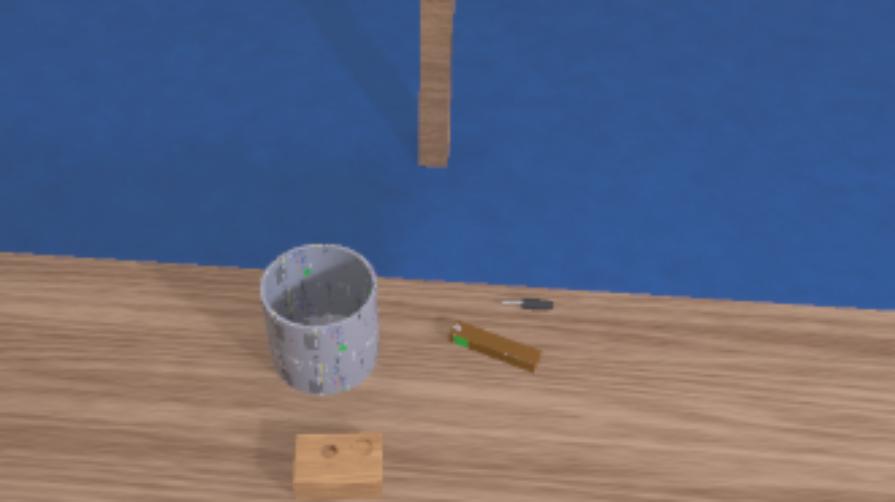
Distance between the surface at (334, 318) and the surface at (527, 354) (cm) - 17.5 cm
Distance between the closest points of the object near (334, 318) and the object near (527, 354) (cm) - 6.2 cm
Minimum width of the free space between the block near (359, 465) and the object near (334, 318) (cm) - 5.5 cm
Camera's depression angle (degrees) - 45 deg
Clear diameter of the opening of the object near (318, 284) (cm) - 8.8 cm
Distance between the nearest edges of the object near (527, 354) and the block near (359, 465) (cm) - 12.7 cm
